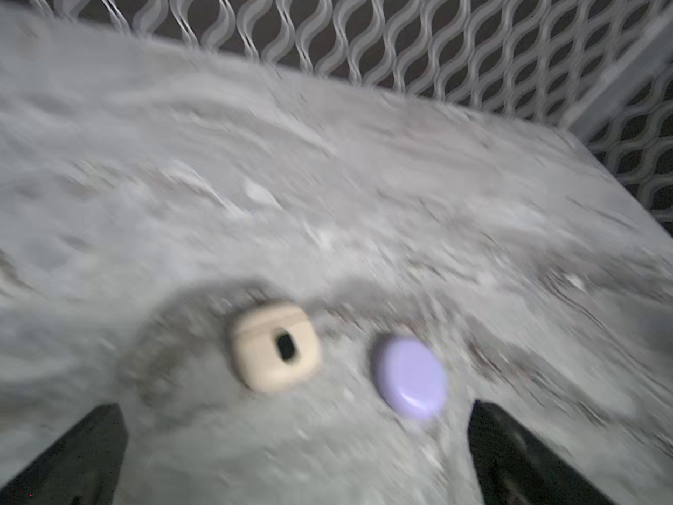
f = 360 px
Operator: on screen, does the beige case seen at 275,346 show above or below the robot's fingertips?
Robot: above
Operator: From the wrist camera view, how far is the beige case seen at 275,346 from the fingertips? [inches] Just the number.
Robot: 4.9
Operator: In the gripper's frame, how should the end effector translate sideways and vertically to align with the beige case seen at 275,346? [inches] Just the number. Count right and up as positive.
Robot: (-0.5, -2.9)
